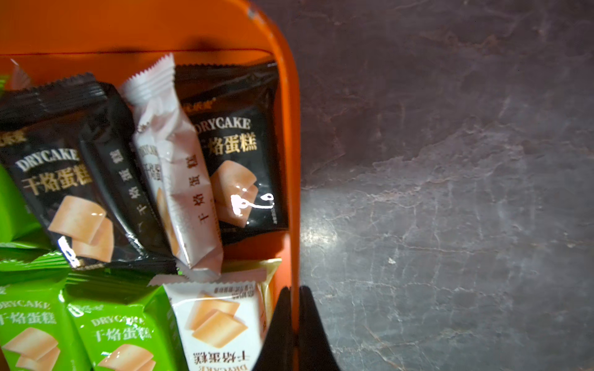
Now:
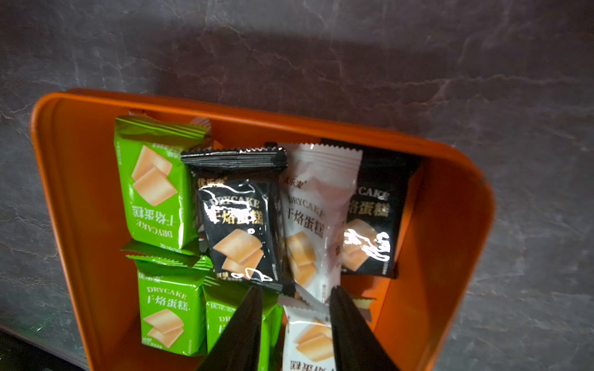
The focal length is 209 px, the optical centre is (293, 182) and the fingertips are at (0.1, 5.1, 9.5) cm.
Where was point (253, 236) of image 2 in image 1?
[89, 201]
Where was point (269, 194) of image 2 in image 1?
[85, 138]
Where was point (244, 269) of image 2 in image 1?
[100, 250]
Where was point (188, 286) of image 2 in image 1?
[47, 291]
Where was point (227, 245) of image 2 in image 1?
[64, 222]
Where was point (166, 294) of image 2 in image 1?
[22, 307]
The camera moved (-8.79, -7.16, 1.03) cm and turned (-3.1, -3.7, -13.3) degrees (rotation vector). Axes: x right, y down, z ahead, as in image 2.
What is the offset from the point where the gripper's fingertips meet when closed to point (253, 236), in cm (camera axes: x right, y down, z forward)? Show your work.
Match in image 1: (89, 201)
Lens distortion: small
With the camera's turn undone = (89, 201) rotated by (3.1, 3.7, 13.3) degrees = (116, 146)
Disparity in x = 116 − 253 = -137 px
Pixels from centre = 116 − 293 = -177 px
Depth = (focal length × move right − pixels from centre × move ahead) / disparity = (209 × (-8.79) − (-177) × 1.03) / (-137) = (-1837.11 − (-182.31)) / (-137) = -1654.8 / (-137) = 12.1 cm
Right of the camera ≈ -2.3 cm
Down from the camera ≈ 2.9 cm
Offset = (right, down, depth) − fingertips = (-2.3, 2.9, 12.1) − (0.1, 5.1, 9.5) = (-2.4, -2.2, 2.6) cm
Between the fingers? no
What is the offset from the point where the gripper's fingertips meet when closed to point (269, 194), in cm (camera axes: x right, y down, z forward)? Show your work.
Match in image 1: (85, 138)
Lens distortion: small
With the camera's turn undone = (85, 138) rotated by (3.1, 3.7, 13.3) degrees = (123, 85)
Disparity in x = 123 − 269 = -146 px
Pixels from centre = 123 − 293 = -170 px
Depth = (focal length × move right − pixels from centre × move ahead) / disparity = (209 × (-8.79) − (-170) × 1.03) / (-146) = (-1837.11 − (-175.1)) / (-146) = -1662.01 / (-146) = 11.4 cm
Right of the camera = (x − centre x) × depth / focal length = (269 − 293) × 11.4 / 209 = -1.3 cm
Down from the camera = (y − centre y) × depth / focal length = (194 − 182) × 11.4 / 209 = 0.7 cm
Offset = (right, down, depth) − fingertips = (-1.3, 0.7, 11.4) − (0.1, 5.1, 9.5) = (-1.4, -4.4, 1.9) cm
Between the fingers? no
